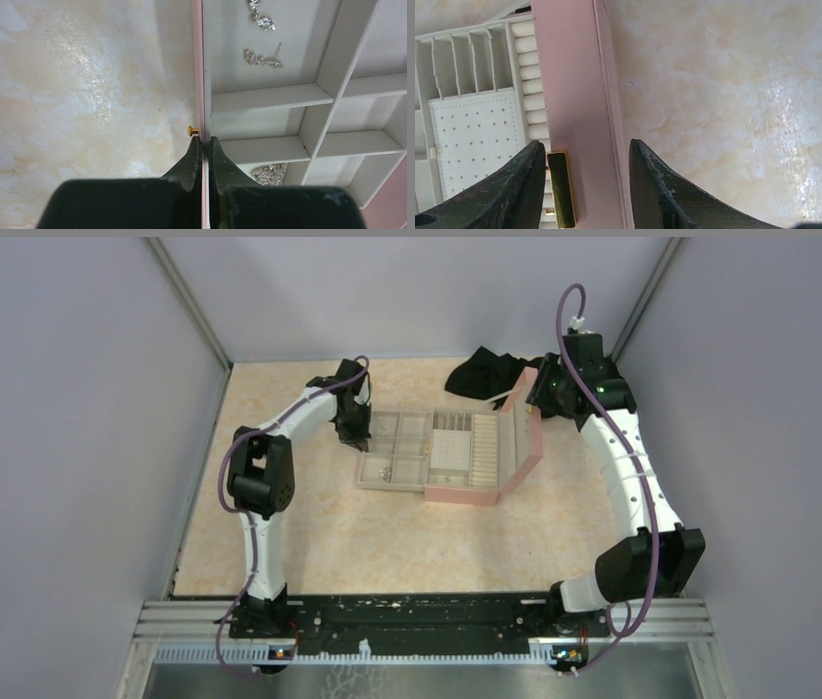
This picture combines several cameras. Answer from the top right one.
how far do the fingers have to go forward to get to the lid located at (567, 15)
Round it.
4 cm or so.
